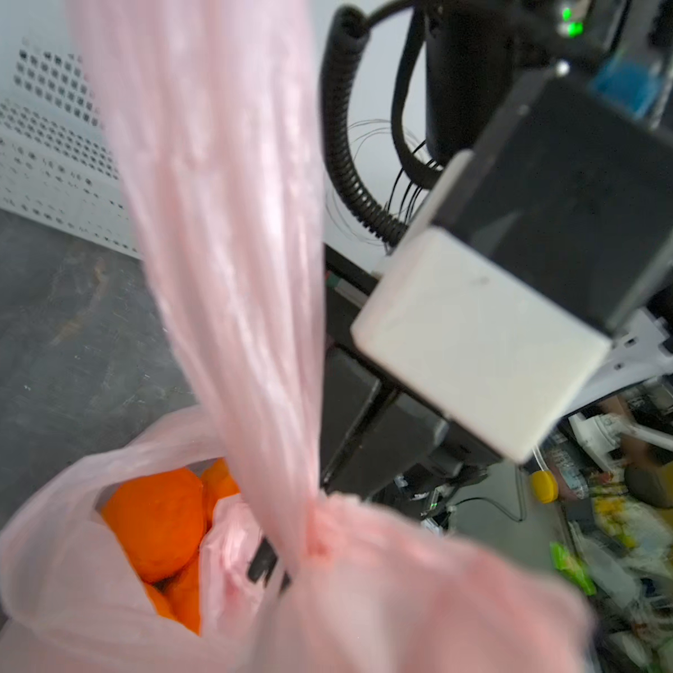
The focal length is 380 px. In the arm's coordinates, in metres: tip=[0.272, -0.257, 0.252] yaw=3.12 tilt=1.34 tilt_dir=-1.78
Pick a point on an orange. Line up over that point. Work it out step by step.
Orange: at (153, 512)
Spot straight below the gripper: (59, 671)
Gap right in the picture ≈ 0.012 m
Gap up in the picture ≈ 0.074 m
Picture right, in the arm's axes = (cos(yaw), sin(yaw)) = (cos(3.12), sin(3.12)) = (-1.000, 0.022)
Picture up, in the arm's axes = (-sin(yaw), cos(yaw)) = (-0.022, -1.000)
Move = gap right × picture right + gap up × picture up = 0.012 × (-1.000, 0.022) + 0.074 × (-0.022, -1.000) = (-0.014, -0.074) m
Goal = tip + move = (0.272, -0.257) + (-0.014, -0.074) = (0.258, -0.331) m
Length of the move = √((-0.014)² + (-0.074)²) = 0.075 m
Lined up already (within 0.02 m)? 0.075 ≥ 0.02, so no
